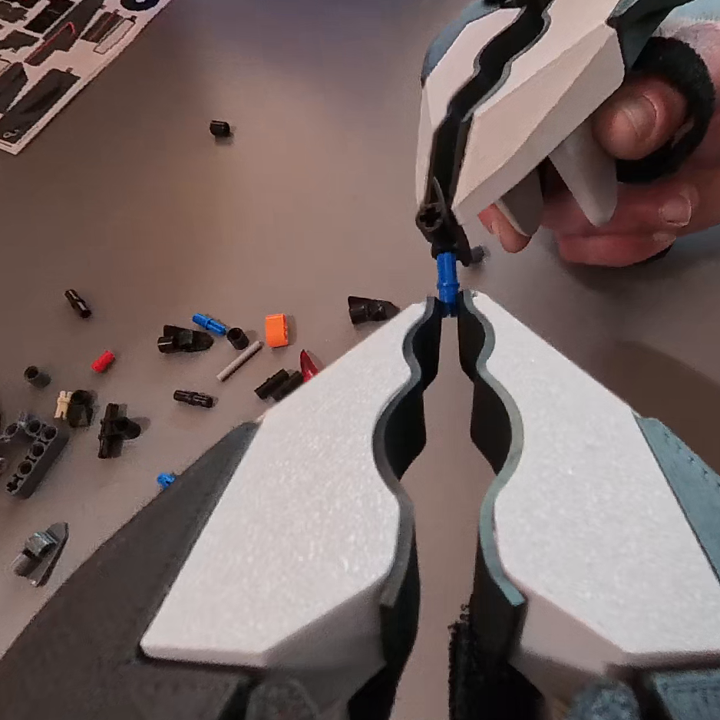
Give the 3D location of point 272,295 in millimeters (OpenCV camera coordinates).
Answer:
(-38, -31, 303)

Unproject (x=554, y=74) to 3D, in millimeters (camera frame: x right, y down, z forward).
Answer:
(49, -71, 148)

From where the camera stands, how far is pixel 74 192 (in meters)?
0.352

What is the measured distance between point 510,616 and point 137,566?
0.044 metres

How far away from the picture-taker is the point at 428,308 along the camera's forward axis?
0.412ft

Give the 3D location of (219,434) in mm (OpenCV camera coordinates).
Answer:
(-57, 32, 277)

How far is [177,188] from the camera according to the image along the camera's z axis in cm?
34.2

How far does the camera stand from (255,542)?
0.255 ft

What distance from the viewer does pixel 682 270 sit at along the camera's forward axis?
0.892 ft

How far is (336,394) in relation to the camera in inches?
4.03

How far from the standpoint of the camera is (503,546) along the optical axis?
73mm

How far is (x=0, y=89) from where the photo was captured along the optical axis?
0.396 meters

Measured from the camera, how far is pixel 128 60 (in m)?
0.393
